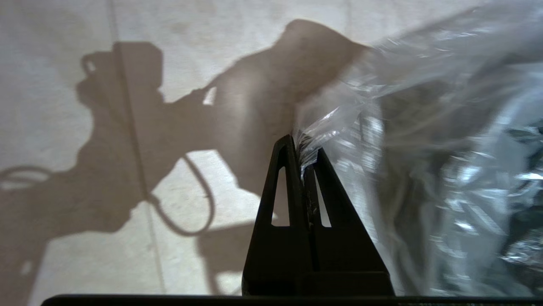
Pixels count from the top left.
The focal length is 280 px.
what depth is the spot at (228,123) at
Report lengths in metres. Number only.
0.380

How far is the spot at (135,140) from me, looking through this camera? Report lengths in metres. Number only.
0.350

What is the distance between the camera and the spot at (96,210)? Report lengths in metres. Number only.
0.351

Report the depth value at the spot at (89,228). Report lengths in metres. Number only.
0.352

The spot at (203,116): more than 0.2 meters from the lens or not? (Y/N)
Y

